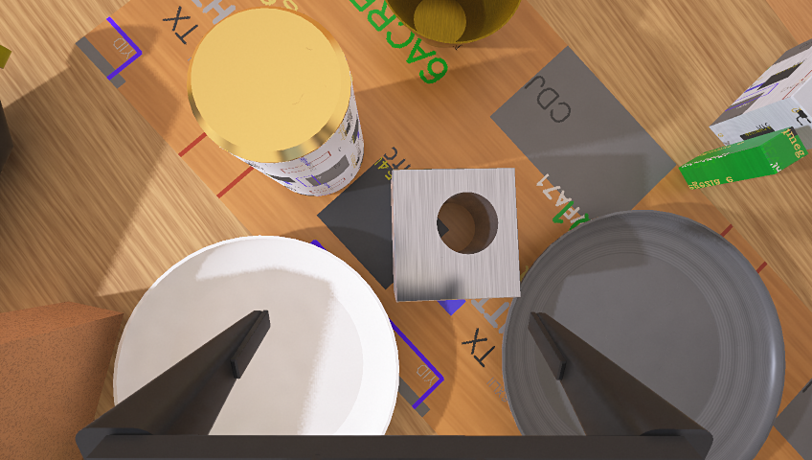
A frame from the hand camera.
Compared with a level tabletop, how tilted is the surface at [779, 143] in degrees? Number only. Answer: 0
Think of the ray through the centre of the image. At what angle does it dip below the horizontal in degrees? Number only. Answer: 85
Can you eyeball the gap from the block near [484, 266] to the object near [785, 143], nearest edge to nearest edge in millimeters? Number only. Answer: 161
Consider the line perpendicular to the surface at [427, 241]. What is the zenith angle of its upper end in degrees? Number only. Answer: 0
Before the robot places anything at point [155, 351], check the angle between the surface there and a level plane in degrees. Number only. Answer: 25
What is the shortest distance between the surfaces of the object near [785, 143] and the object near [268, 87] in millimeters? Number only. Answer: 260
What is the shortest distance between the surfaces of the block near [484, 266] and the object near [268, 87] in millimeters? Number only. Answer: 27
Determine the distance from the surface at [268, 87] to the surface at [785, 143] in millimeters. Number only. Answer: 317
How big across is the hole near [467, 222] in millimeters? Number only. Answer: 39
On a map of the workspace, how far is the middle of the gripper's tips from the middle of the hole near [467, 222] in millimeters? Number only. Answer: 63
